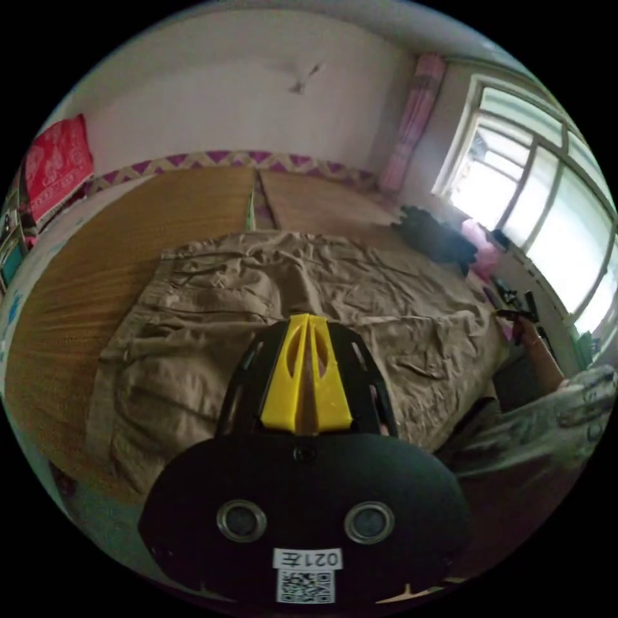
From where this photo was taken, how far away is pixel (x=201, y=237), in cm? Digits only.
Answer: 48
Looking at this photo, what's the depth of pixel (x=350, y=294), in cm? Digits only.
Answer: 48
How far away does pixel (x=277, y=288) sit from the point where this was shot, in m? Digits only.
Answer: 0.42
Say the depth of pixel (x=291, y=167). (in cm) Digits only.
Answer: 176
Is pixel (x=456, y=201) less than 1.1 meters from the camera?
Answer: no
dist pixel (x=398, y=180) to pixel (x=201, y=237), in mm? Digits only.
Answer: 2496
